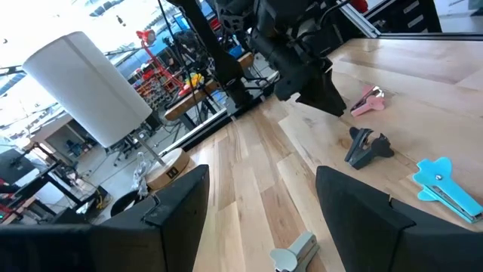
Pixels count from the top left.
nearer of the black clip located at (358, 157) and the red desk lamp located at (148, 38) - The black clip
